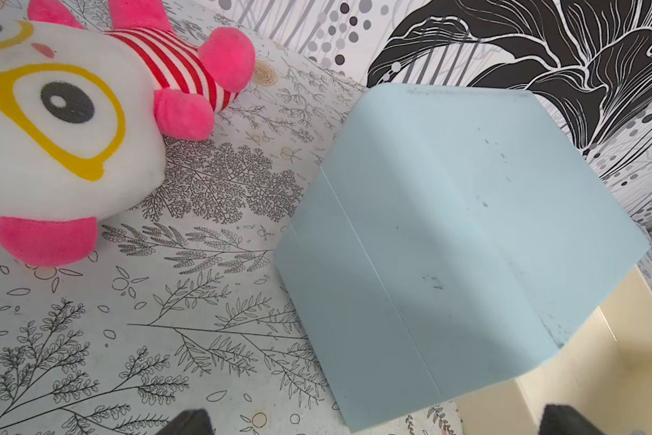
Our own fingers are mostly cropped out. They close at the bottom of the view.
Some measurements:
### The plush toy at x=21, y=116 is how far from the camera in cm?
16.9 centimetres

### Give the up/down error between the gripper's forward axis and the plush toy at x=21, y=116, measured in the wrist camera view. Answer in cm.
Up: 5.3 centimetres

### To grab the plush toy at x=21, y=116, do I steer left or right?
Left

